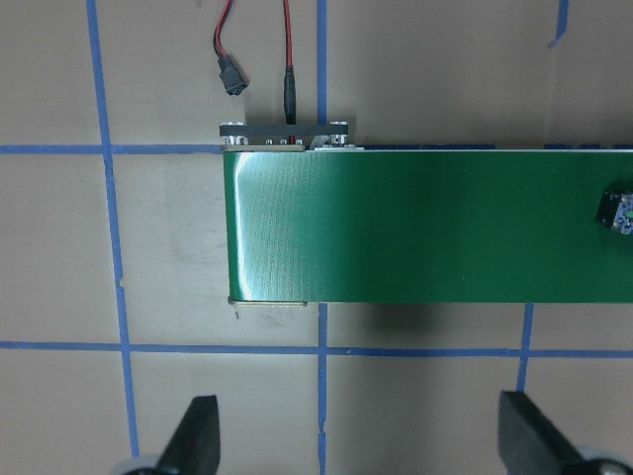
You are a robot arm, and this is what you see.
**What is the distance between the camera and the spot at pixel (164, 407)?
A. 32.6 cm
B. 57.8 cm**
B.

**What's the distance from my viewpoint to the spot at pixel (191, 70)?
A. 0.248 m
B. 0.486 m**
B.

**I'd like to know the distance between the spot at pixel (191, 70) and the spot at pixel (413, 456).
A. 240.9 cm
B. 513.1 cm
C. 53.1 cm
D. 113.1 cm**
C.

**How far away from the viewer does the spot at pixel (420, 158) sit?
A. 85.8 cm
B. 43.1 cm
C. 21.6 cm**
B.

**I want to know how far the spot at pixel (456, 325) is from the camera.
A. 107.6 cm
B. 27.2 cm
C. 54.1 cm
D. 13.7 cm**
C.

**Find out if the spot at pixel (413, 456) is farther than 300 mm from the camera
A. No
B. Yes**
B.

